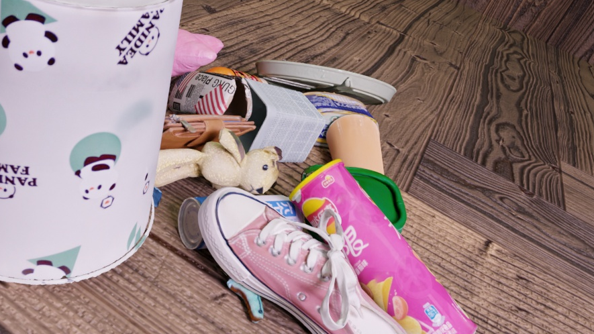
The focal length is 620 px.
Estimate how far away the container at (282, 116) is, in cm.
86.2
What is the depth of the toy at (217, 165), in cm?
70.5
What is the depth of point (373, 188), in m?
0.72
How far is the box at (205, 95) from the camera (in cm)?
82.8
